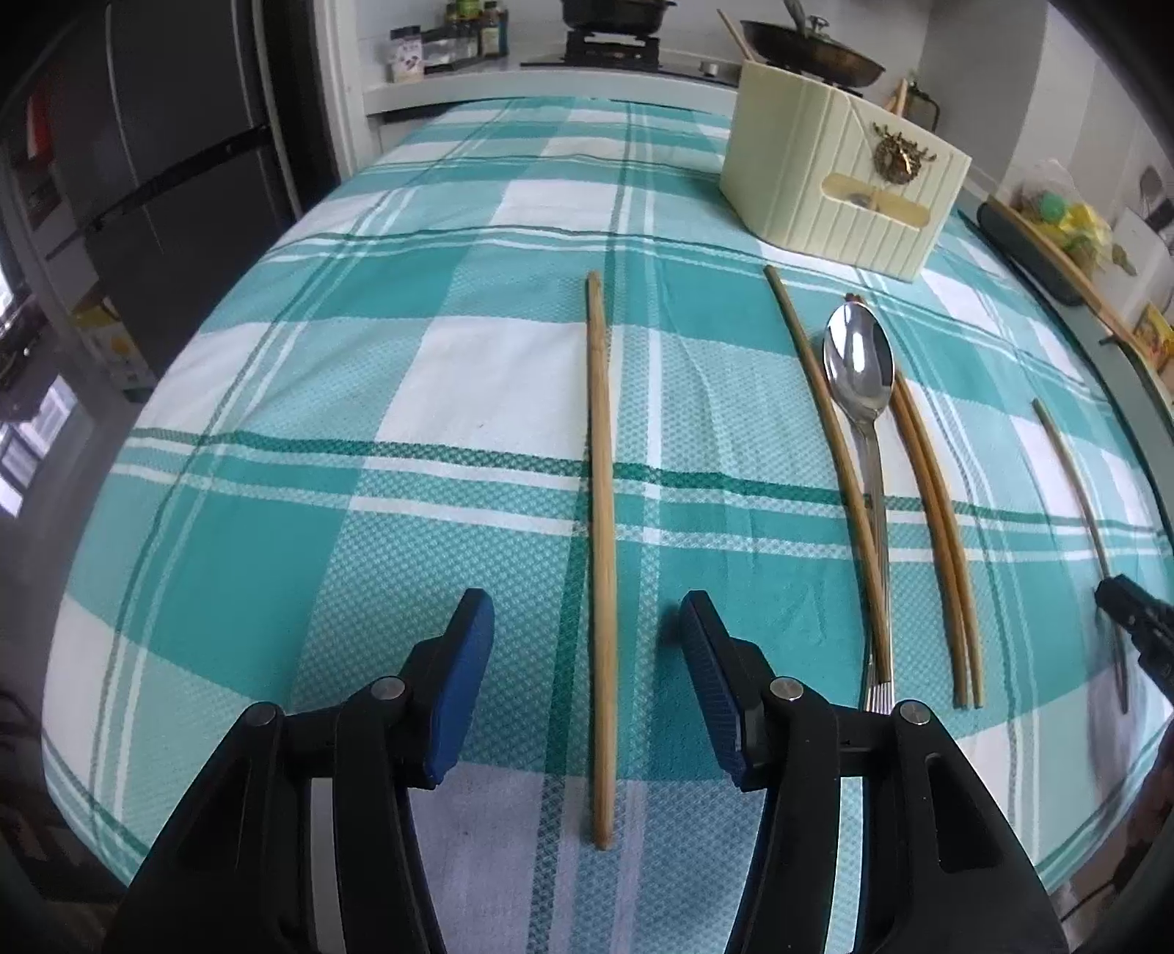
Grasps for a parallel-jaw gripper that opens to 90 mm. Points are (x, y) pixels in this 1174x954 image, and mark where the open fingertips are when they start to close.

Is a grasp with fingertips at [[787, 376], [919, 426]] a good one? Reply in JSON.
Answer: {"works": false, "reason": "slips"}

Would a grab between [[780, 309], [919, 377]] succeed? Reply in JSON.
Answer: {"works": true}

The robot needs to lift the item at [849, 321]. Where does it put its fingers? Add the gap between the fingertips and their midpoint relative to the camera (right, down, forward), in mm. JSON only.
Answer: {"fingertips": [[799, 342], [905, 384]], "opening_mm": 63, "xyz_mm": [131, -59, 184]}

